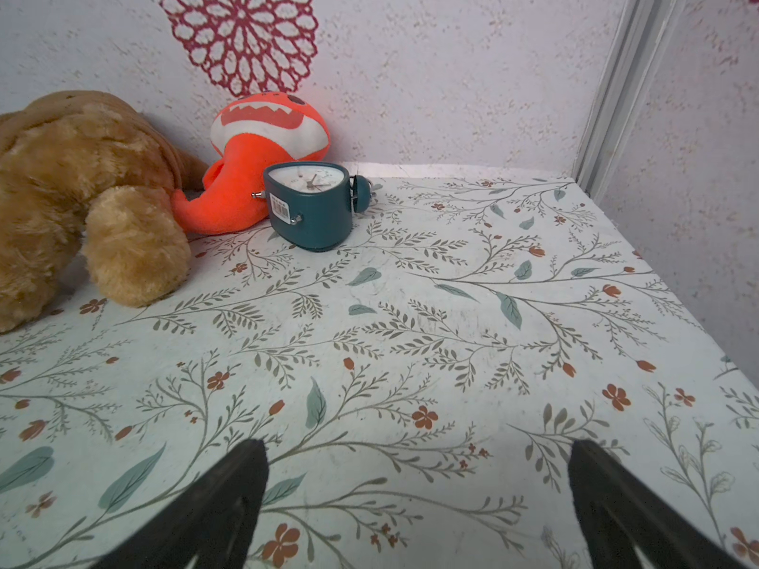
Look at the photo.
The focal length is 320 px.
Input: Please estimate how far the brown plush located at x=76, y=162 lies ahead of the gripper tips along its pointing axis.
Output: 20.1 cm.
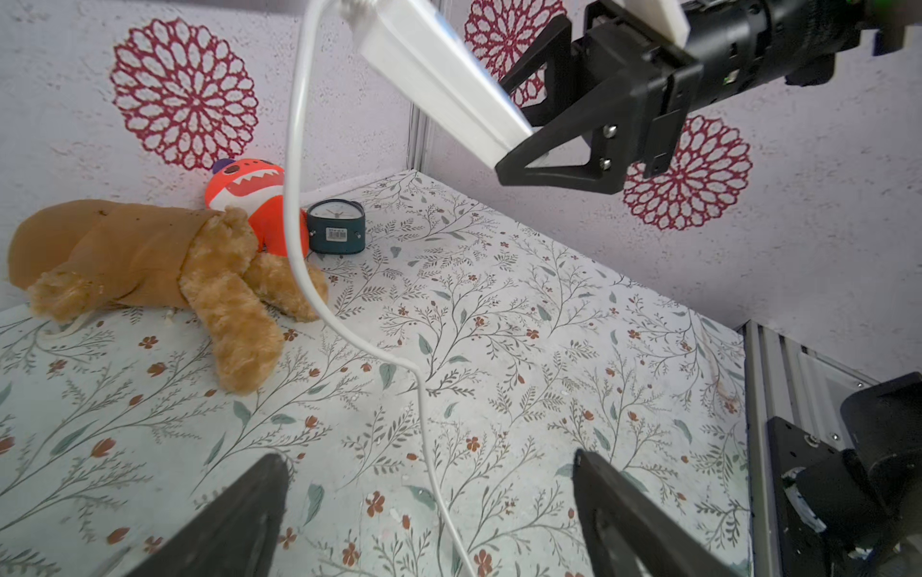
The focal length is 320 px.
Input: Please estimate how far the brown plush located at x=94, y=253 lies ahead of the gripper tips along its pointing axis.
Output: 20.8 cm.
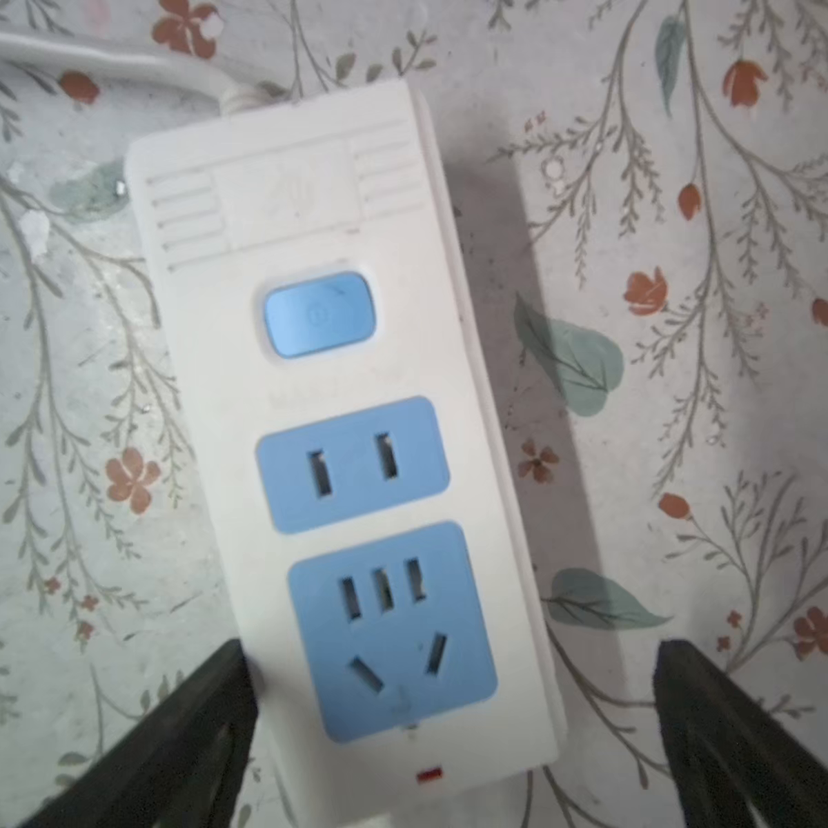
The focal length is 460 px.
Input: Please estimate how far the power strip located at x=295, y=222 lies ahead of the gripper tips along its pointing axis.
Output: 2.7 cm.
